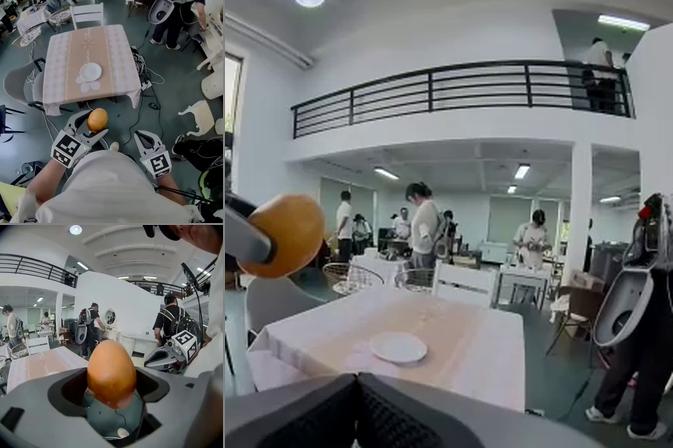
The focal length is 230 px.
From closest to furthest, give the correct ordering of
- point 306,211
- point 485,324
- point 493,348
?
1. point 306,211
2. point 493,348
3. point 485,324

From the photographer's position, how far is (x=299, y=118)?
444.0 cm

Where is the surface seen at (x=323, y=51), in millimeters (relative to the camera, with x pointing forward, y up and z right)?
(4330, 4171, -2486)

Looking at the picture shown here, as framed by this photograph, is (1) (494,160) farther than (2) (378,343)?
Yes

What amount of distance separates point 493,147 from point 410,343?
4239mm

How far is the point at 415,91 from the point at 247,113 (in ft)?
10.765

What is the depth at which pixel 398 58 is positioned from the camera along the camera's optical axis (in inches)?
156.49

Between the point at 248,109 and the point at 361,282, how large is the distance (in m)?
4.350

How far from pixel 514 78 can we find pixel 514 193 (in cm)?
376.3

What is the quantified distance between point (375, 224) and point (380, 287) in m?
5.987

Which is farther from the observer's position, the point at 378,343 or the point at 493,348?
the point at 493,348

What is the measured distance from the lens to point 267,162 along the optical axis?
12.583 ft

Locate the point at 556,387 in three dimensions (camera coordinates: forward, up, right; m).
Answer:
(1.628, -1.224, 0.948)

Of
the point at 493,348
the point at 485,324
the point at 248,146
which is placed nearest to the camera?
the point at 493,348

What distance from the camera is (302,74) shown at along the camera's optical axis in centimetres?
450.1

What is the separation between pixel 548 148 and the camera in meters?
4.182

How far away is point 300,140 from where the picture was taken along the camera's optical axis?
4.330m

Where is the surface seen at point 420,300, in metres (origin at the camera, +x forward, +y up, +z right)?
(0.998, -0.338, -0.118)

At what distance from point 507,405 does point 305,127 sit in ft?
18.874

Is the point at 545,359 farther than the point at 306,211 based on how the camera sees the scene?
Yes

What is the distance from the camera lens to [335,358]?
450mm

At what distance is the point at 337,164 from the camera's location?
566.9 centimetres

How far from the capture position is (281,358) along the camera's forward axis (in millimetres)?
448
